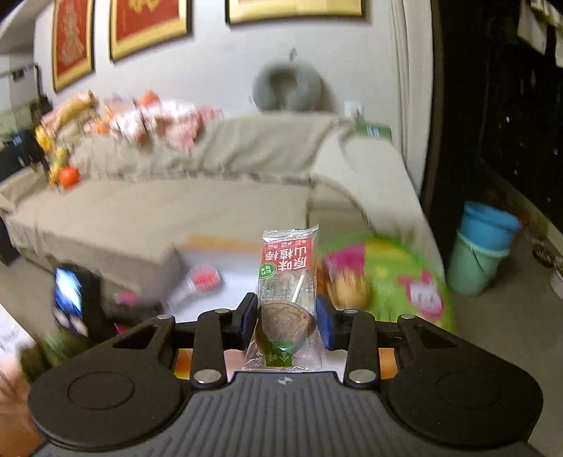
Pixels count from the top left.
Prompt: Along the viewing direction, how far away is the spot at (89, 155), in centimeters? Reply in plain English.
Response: Looking through the camera, the spot at (89, 155) is about 135.0 cm away.

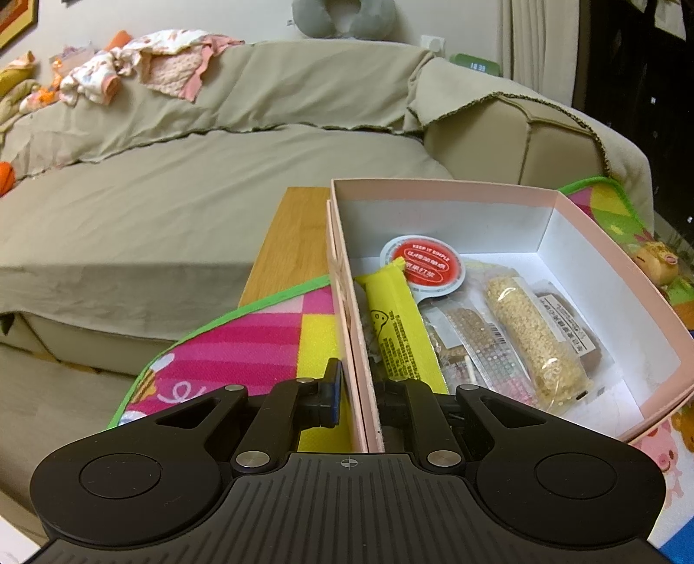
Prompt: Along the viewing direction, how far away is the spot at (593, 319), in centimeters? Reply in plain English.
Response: Looking through the camera, the spot at (593, 319) is about 17.9 cm away.

